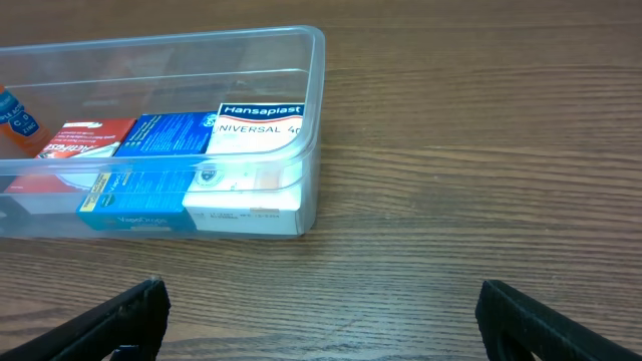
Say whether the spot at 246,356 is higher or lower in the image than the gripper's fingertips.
lower

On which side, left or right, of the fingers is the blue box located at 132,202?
left

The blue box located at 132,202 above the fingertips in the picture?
yes

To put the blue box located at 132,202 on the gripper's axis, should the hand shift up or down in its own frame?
down

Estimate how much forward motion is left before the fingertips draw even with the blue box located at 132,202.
128 millimetres

